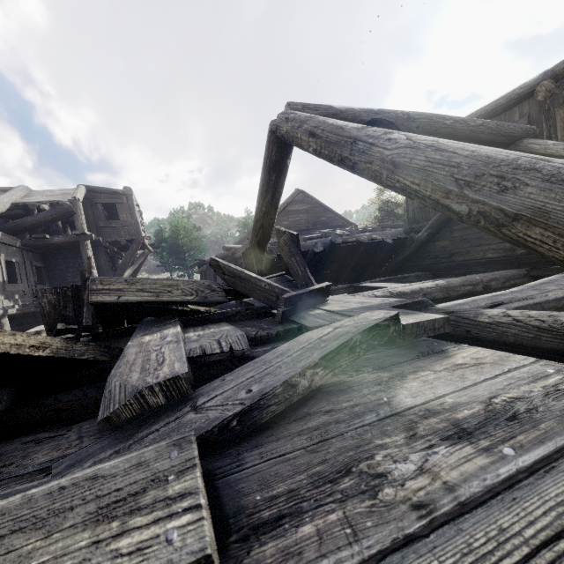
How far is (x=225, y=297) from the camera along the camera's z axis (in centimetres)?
272

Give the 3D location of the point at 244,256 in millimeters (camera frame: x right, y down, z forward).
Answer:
(-701, -470, 5281)

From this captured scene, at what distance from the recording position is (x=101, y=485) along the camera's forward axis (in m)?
0.71

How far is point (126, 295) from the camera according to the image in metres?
2.24

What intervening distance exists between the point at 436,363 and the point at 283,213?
18406mm

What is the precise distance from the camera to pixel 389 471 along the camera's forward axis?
805mm

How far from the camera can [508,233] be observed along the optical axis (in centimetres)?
143

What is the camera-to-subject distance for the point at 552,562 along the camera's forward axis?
0.52m

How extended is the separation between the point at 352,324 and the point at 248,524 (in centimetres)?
104

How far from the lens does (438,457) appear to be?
0.83 m

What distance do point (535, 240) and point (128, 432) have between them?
6.54 feet

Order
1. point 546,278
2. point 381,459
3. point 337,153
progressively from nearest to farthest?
point 381,459
point 337,153
point 546,278

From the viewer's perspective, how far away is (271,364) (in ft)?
4.51

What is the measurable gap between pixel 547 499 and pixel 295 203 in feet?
65.1

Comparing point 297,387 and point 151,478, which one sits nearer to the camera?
point 151,478

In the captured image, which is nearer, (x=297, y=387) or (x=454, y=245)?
(x=297, y=387)

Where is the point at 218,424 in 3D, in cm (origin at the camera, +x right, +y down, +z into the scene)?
(-23, 51, 102)

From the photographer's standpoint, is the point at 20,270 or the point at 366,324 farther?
the point at 20,270

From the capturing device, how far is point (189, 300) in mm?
2498

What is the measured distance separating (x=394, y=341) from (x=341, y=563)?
65.5 inches

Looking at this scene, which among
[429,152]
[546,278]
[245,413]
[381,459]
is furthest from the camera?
[546,278]

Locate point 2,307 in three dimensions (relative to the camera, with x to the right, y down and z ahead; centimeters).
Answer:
(-1008, 90, 1016)

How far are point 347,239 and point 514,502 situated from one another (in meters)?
7.06
